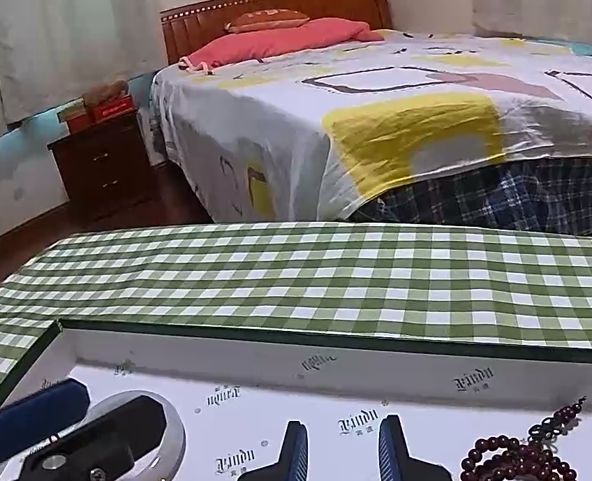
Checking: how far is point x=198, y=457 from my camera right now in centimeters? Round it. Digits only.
18
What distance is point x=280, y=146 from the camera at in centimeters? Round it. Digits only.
50
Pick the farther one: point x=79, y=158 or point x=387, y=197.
point x=79, y=158
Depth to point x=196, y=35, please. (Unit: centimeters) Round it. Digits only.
215
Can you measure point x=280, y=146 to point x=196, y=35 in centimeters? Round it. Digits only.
202
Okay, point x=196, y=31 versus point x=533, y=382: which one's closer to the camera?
point x=533, y=382
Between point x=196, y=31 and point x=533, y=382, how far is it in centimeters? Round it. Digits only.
243
